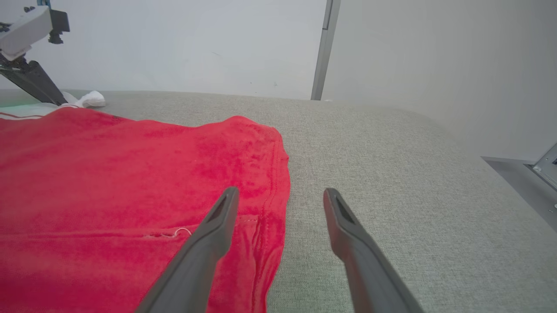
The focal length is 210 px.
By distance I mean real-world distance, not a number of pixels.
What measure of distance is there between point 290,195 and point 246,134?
0.082m

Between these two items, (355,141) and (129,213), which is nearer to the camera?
(129,213)

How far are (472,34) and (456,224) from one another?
60.0 cm

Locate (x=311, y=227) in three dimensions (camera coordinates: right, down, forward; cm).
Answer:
(2.8, 5.9, 17.7)

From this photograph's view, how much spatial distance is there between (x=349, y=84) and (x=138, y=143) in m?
0.539

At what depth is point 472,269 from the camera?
15.7 centimetres

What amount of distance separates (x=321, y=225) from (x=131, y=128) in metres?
0.230

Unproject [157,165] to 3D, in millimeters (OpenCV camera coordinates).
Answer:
(-115, 9, 206)

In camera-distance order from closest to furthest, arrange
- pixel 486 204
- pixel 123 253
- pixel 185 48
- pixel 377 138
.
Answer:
pixel 123 253 → pixel 486 204 → pixel 377 138 → pixel 185 48

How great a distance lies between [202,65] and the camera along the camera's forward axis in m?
0.542

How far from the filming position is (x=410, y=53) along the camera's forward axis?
55.3cm

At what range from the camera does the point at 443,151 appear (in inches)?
10.83

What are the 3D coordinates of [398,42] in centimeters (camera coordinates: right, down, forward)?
(30.9, -29.0, 53.5)

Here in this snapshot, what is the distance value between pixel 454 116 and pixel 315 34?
0.527 m

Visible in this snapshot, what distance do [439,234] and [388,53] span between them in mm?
525

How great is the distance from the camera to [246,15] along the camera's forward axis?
47.2cm

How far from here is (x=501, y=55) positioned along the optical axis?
549 millimetres

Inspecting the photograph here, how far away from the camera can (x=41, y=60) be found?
503 millimetres

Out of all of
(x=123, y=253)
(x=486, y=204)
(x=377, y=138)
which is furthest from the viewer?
(x=377, y=138)

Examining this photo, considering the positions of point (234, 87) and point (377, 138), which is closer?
point (377, 138)

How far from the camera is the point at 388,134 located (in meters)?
0.290

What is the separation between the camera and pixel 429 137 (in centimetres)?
30.0

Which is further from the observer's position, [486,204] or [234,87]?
[234,87]
